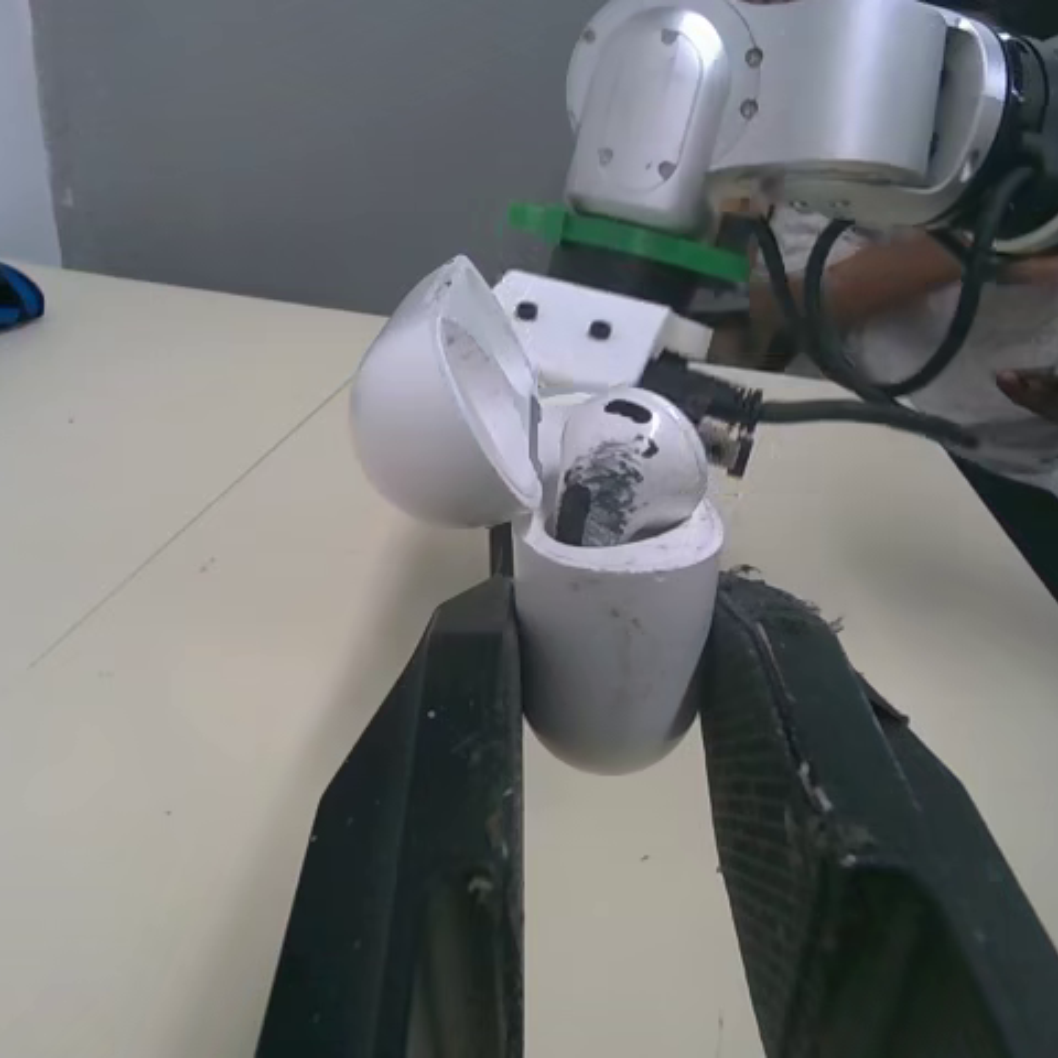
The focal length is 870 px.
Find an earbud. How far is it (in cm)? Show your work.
Position in the image: (633, 479)
Opposite edges: (630, 389), (630, 541)
Span in the image = 541 - 389 = 152 px
Actual span: about 1.4 cm
Depth = focal length * actual span / span in the image = 870 * 1.4 / 152 = 8.0 cm
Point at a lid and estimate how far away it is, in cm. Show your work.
Position in the image: (441, 386)
Opposite edges: (352, 397), (535, 388)
Span in the image = sqrt((535 - 352)^2 + (397 - 388)^2) = 183 px
Actual span: about 1.9 cm
Depth = focal length * actual span / span in the image = 870 * 1.9 / 183 = 9.0 cm
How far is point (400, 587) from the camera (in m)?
0.341
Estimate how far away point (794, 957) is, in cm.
6.5
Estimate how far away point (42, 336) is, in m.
0.552
